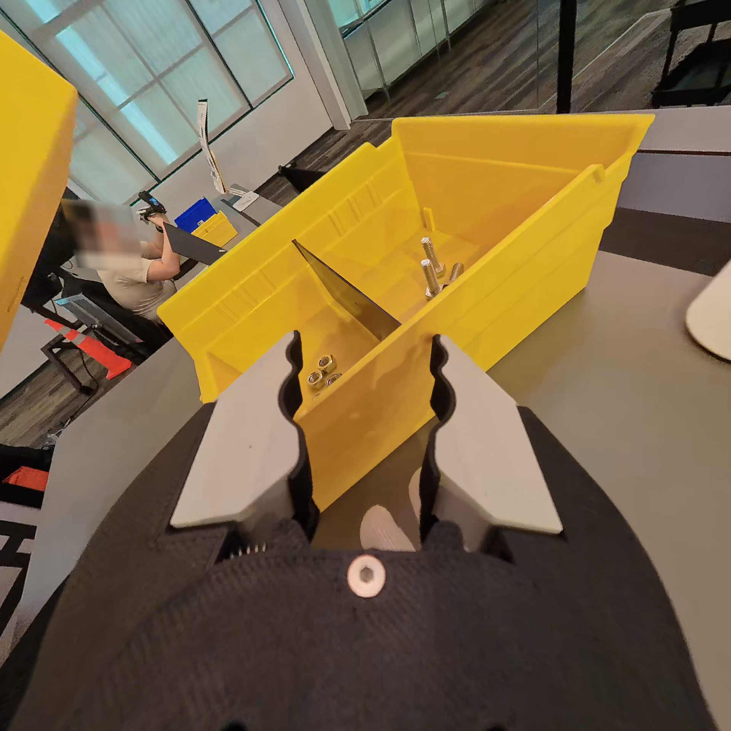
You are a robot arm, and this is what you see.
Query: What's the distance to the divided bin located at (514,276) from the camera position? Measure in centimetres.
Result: 15.9 centimetres
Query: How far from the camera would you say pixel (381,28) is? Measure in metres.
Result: 4.076 metres
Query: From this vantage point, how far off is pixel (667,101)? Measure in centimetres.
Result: 139.0 centimetres
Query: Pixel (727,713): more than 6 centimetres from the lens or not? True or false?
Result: true
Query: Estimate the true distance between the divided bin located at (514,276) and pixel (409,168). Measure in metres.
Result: 0.218 metres
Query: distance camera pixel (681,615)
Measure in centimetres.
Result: 12.3 centimetres
